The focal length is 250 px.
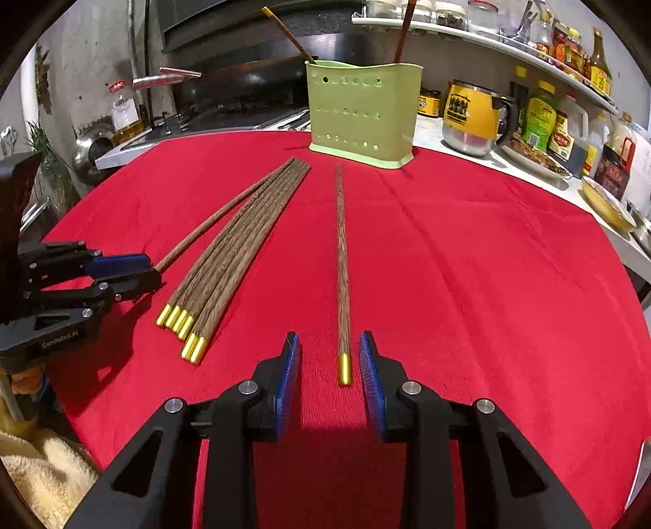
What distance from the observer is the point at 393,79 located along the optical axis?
0.200m

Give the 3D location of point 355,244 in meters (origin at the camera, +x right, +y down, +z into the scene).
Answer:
(0.021, -0.025, 0.188)

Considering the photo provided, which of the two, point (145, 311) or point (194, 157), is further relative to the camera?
point (194, 157)

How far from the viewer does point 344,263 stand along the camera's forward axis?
16.9cm

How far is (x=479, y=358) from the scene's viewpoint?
12.2 centimetres

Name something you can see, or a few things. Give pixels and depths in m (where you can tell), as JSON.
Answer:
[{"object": "towel", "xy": [45, 472]}, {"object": "yellow mug", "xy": [472, 114], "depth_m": 0.294}]

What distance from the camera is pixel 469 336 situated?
133 mm

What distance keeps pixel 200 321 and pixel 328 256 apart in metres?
0.098

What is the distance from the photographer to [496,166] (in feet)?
1.104

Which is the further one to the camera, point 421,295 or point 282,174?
point 282,174

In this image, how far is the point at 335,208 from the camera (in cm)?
22.2

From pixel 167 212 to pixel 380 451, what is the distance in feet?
0.970

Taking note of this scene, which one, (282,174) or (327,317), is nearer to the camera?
(327,317)

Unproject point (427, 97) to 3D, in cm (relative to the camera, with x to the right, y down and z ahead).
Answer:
(28.2, -51.5, 54.1)

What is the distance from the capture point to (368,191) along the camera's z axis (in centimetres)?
24.2

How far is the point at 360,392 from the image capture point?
115 mm

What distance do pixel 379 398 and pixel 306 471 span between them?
0.060m

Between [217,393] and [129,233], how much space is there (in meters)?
0.225
